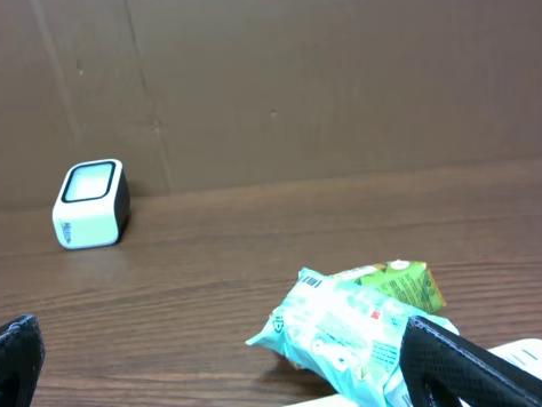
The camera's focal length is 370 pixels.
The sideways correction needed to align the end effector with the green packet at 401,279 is 14 cm to the right.
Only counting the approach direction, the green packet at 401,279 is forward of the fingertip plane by 17 cm.
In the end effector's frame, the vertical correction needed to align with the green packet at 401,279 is 11 cm down.
